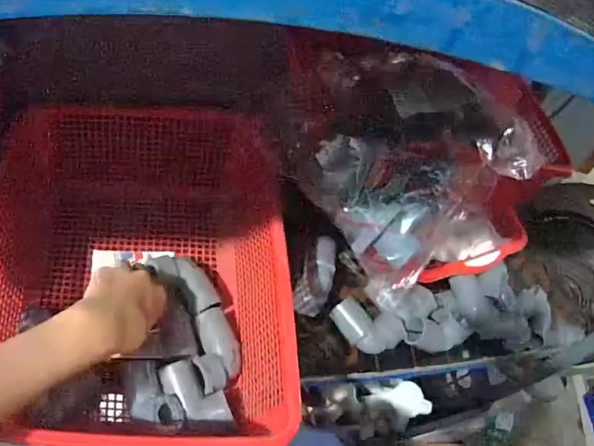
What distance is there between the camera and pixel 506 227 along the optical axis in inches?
22.95

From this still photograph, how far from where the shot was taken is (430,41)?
0.488 feet

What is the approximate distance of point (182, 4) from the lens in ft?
0.393

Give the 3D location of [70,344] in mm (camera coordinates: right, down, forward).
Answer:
(-150, 81, 282)

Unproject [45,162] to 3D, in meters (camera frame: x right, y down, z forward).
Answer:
(-0.255, -0.066, 0.434)

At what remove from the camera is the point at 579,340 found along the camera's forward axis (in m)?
0.631

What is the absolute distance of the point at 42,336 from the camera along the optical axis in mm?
272

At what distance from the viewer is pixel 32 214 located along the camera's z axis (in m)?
0.433

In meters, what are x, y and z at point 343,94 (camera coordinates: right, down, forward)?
(0.049, -0.128, 0.461)

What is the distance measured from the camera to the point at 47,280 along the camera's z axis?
0.435 meters

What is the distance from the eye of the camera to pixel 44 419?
13.21 inches

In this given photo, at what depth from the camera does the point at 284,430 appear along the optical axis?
328mm
